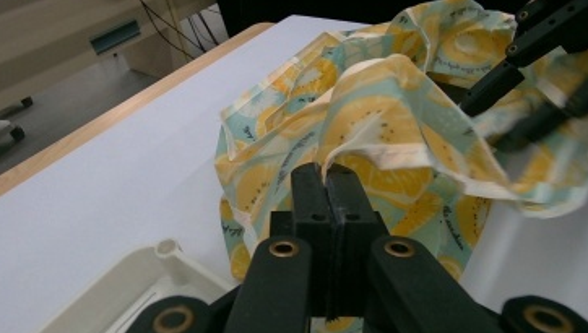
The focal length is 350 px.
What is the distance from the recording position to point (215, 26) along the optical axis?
173.3 centimetres

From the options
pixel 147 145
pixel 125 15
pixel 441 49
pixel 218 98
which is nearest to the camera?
pixel 441 49

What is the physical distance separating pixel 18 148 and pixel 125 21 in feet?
2.48

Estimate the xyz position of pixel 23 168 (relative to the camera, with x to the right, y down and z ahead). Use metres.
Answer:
(-0.335, 0.002, 0.425)

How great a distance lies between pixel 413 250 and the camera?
0.238ft

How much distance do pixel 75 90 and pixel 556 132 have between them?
2170 mm

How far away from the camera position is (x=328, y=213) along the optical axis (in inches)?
3.40

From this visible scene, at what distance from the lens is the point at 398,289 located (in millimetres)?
61

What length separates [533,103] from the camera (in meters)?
0.23

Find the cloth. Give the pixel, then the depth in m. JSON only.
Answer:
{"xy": [395, 124], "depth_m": 0.130}

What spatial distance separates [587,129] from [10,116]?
222.7cm

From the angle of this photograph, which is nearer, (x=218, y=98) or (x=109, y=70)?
(x=218, y=98)

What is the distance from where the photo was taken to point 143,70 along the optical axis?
1.90 metres

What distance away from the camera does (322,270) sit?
0.08 meters

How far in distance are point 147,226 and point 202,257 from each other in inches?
2.65

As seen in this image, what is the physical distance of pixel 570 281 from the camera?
8.89 inches

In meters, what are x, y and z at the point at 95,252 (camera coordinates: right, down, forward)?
(-0.167, 0.072, 0.289)

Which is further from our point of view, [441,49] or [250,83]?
[250,83]
